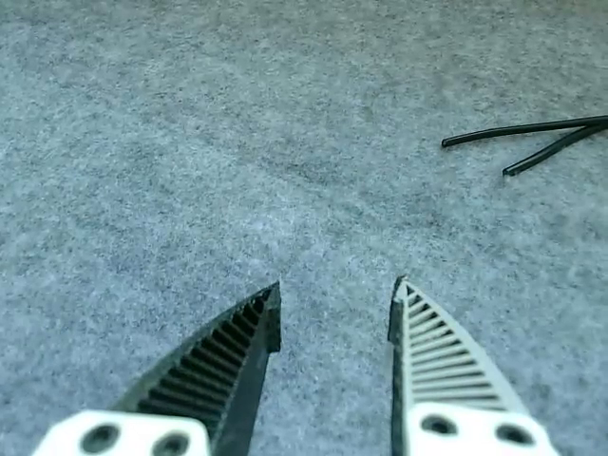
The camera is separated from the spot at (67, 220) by 20.3cm.
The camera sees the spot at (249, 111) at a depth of 23.7cm.
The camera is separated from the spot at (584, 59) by 25.2cm.
